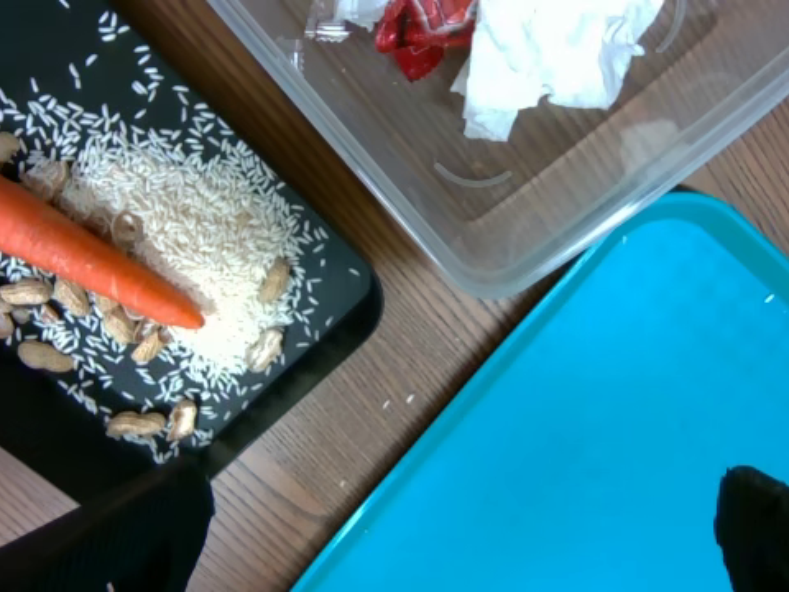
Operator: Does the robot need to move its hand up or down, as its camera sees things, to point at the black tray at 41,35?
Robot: Aiming the end effector at the black tray at 41,35 requires, in the camera image, a move up.
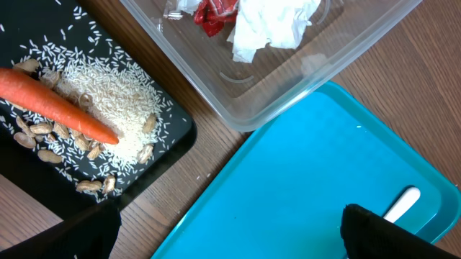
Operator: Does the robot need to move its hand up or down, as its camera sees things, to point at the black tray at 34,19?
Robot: Aiming the end effector at the black tray at 34,19 requires, in the camera image, a move up.
